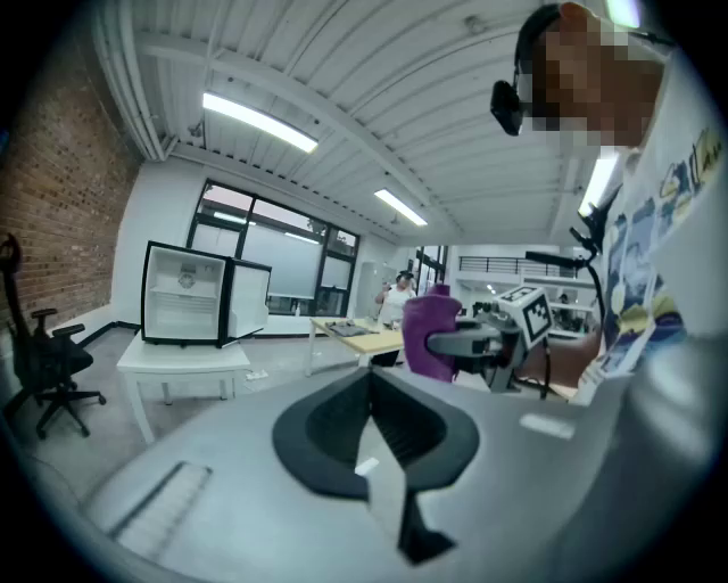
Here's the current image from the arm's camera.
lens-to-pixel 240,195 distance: 7.5 ft.
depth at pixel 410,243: 13.7 ft.
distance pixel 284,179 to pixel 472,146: 8.7 ft.
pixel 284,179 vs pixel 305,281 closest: Pixel 284,179.
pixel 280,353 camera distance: 7.3 ft.
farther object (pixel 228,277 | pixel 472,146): Pixel 472,146.
